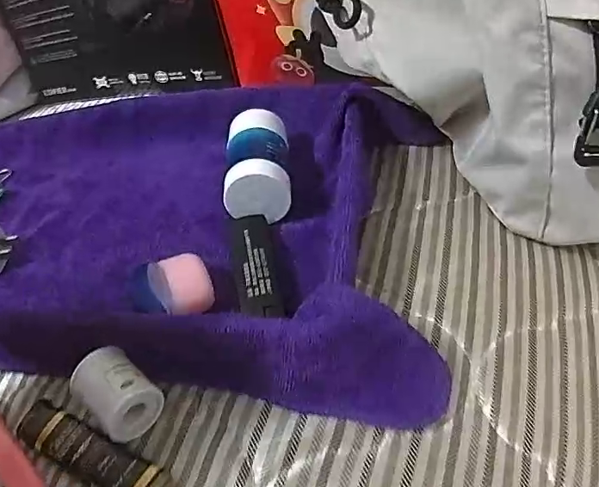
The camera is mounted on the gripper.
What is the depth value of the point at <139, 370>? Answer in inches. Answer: 8.7 inches
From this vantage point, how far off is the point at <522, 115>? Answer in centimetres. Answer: 23.1 centimetres
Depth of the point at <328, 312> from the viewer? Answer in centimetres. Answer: 19.7 centimetres
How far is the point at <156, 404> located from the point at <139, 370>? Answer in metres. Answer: 0.022 metres
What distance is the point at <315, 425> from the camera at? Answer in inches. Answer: 8.0 inches
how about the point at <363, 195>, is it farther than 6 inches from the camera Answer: yes
